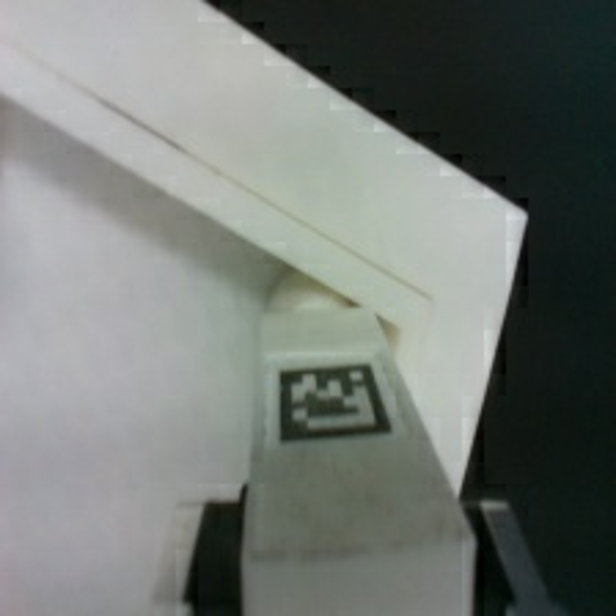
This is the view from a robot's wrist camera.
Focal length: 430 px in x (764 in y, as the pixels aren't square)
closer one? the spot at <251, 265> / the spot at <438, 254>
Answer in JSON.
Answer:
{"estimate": "spot at <438, 254>"}
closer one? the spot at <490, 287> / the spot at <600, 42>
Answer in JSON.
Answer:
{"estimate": "spot at <490, 287>"}
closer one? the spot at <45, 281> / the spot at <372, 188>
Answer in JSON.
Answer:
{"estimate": "spot at <372, 188>"}
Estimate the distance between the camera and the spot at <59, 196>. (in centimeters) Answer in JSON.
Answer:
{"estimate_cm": 14}
